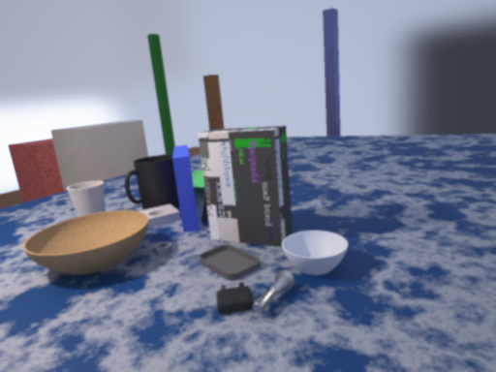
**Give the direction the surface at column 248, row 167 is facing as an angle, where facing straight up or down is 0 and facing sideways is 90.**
90°.

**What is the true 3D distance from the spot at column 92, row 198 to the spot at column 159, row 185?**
13 centimeters.

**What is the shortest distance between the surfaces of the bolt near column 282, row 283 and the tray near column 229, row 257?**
5 centimeters.

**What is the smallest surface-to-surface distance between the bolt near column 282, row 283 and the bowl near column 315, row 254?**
2 centimeters.

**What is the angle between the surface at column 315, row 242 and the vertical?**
30°.

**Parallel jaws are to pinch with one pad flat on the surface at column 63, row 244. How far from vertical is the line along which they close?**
44°.

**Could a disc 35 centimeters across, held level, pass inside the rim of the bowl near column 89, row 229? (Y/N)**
N.

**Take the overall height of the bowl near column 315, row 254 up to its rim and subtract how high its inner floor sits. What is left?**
3 centimeters.

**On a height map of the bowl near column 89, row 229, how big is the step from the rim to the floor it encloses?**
5 centimeters.

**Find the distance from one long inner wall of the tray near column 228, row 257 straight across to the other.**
5 centimeters.

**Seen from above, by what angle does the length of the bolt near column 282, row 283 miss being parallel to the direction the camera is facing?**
35°.

